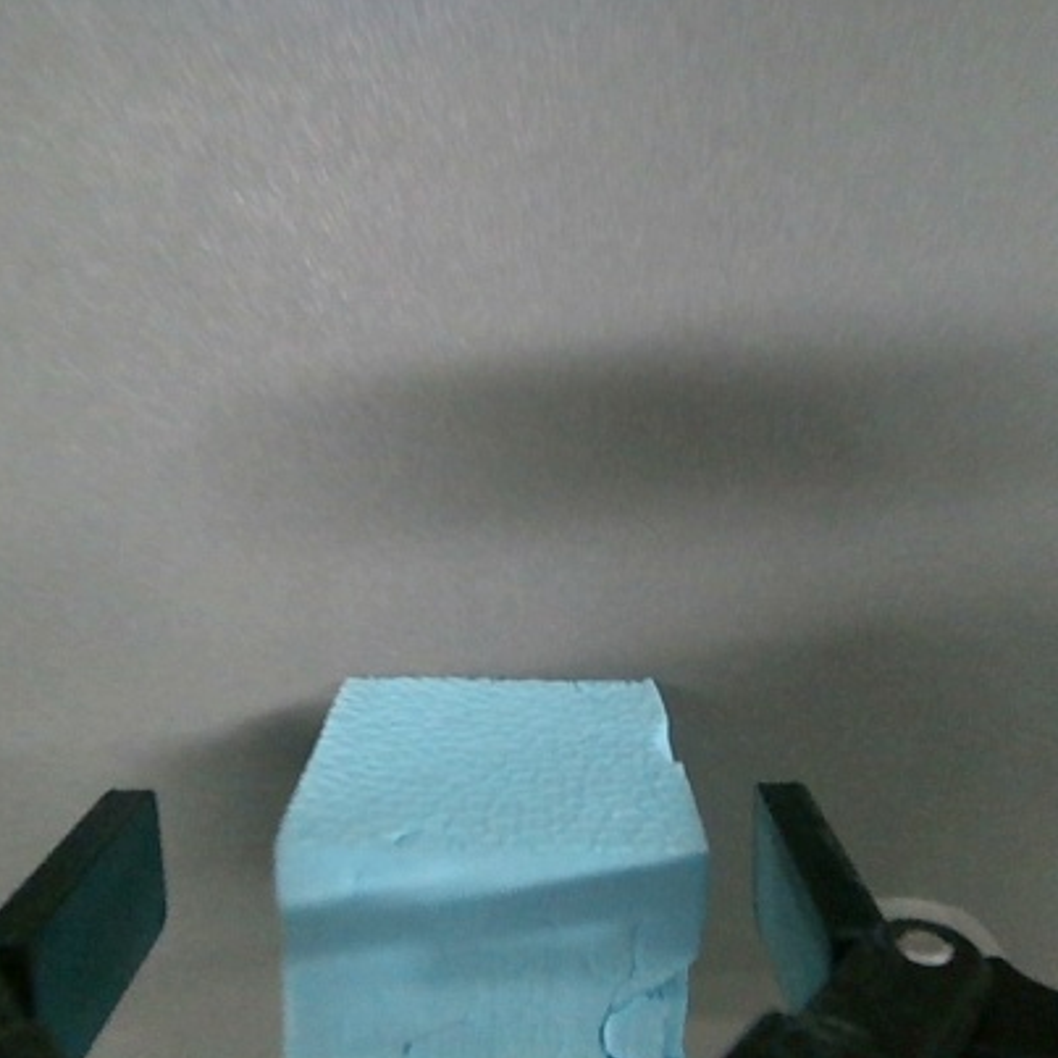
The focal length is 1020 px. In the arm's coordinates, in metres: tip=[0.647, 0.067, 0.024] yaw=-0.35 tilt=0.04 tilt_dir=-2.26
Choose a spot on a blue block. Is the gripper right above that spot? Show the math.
Blue block: at (492, 838)
Where the gripper would land: (461, 852)
Gap right in the image ≈ 0.006 m
Gap up in the image ≈ 0.015 m
Image right, in the arm's axes = (cos(yaw), sin(yaw)) = (cos(-0.35), sin(-0.35)) = (0.939, -0.343)
Image up, in the arm's axes = (-sin(yaw), cos(yaw)) = (0.343, 0.939)
Move = gap right × image right + gap up × image up = 0.006 × (0.939, -0.343) + 0.015 × (0.343, 0.939) = (0.011, 0.012) m
Target = tip + move = (0.647, 0.067) + (0.011, 0.012) = (0.658, 0.079) m
Length of the move = √(0.011² + 0.012²) = 0.016 m
Lined up (within 0.02 m)? 0.016 < 0.02, so yes
